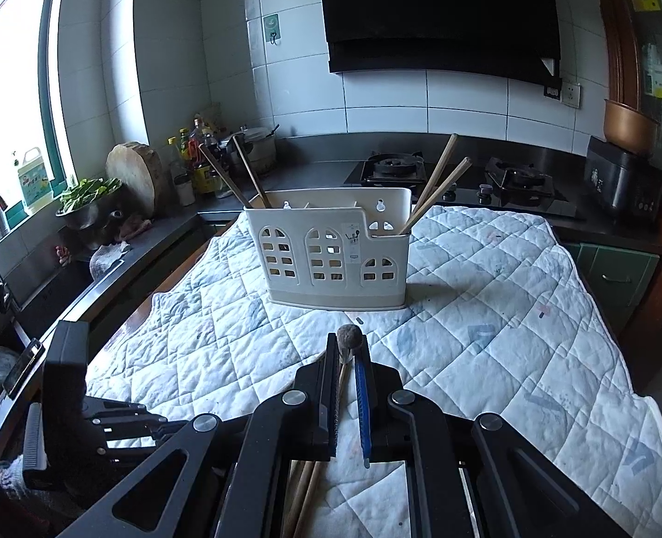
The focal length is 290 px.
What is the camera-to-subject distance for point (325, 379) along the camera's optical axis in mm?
94

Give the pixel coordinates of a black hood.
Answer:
(441, 11)

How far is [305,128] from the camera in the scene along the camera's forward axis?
1112 millimetres

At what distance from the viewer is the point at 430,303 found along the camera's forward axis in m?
0.361

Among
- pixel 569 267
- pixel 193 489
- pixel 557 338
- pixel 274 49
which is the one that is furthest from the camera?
pixel 274 49

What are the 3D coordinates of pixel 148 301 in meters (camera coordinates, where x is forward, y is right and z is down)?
(0.451, -0.340, 0.059)

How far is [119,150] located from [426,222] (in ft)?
3.233

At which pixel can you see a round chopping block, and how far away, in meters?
(135, 174), 0.748 meters

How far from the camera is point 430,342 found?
1.010 feet

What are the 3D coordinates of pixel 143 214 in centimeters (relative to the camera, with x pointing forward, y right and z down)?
(84.0, -66.3, -19.2)

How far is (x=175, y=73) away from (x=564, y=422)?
1.488 metres

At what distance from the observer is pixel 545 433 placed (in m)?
0.182

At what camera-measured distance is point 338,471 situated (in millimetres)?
200

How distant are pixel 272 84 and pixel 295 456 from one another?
129.7 cm

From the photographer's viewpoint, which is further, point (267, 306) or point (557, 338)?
point (267, 306)

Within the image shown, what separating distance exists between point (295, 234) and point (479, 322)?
0.822 feet

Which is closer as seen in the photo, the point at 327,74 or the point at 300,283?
the point at 300,283

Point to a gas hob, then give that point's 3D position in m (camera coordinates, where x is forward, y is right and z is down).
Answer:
(467, 197), at (0.718, 0.381, -0.203)

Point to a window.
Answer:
(10, 62)

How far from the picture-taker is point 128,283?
1.962 ft

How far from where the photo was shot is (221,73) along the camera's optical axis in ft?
3.374
